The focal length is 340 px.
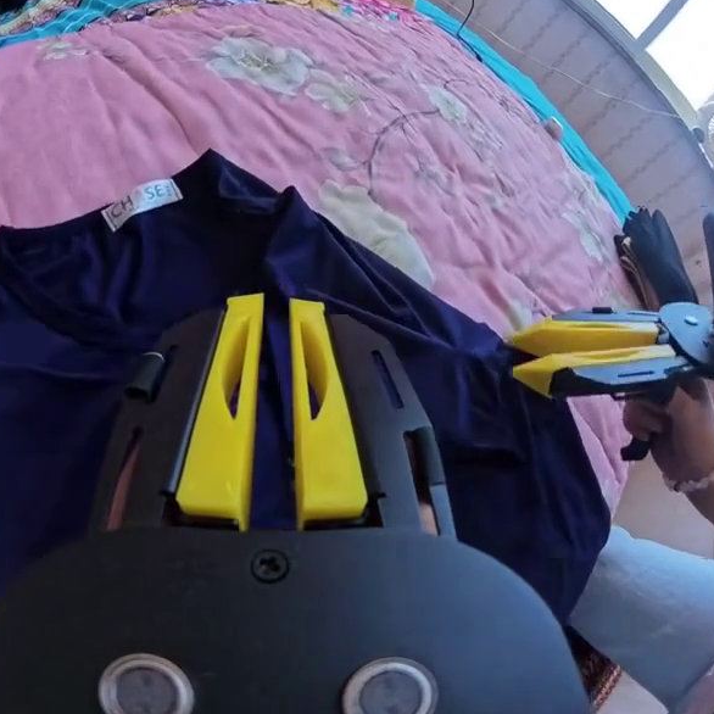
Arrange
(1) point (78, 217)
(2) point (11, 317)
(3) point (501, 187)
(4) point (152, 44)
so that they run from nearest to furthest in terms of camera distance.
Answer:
(2) point (11, 317), (1) point (78, 217), (4) point (152, 44), (3) point (501, 187)

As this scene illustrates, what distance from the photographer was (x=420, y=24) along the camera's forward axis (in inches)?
22.53

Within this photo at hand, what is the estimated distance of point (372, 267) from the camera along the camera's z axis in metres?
0.255

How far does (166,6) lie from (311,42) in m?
0.218

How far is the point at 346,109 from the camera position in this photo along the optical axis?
30.4 centimetres

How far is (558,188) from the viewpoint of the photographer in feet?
1.738

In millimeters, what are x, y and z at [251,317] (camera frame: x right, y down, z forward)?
(-33, -12, 105)

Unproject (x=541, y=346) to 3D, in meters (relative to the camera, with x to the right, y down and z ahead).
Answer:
(0.163, -0.004, 0.285)

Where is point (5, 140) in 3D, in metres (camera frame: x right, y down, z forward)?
(-0.264, -0.158, 0.129)

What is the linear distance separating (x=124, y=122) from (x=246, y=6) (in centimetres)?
35.1

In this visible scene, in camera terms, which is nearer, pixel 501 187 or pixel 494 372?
pixel 494 372

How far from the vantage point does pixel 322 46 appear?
1.094 feet

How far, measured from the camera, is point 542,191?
48.5cm

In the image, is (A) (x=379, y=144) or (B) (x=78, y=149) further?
(A) (x=379, y=144)

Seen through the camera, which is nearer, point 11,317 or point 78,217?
point 11,317

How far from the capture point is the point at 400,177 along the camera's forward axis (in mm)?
316

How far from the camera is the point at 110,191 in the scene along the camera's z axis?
0.174 metres

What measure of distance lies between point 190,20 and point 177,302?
40.4cm

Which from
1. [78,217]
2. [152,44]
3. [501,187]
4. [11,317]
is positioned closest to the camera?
[11,317]

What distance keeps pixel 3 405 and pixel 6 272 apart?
3.20 inches

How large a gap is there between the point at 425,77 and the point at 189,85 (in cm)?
39.9

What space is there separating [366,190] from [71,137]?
10.19 inches

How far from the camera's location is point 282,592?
0.048 metres
